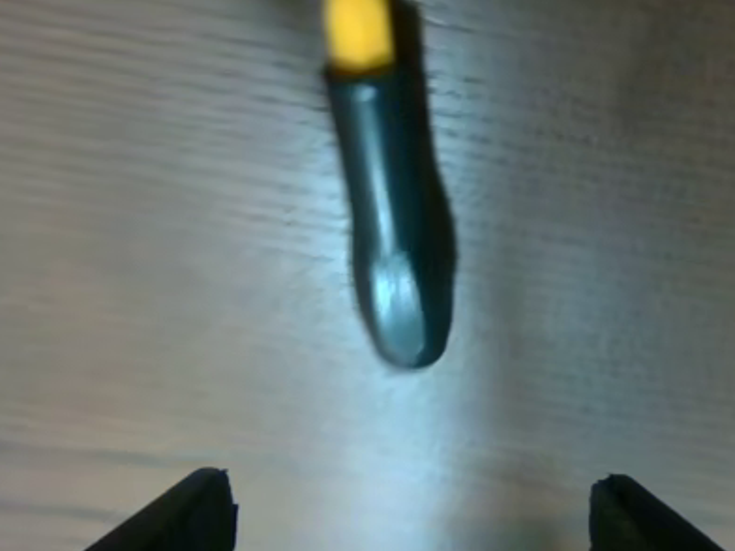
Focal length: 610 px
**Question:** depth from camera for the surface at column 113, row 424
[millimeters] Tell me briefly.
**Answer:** It's roughly 206 mm from the lens.

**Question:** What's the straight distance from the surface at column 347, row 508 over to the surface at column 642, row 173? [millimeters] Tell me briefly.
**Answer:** About 161 mm.

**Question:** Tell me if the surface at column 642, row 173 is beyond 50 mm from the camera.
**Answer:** Yes

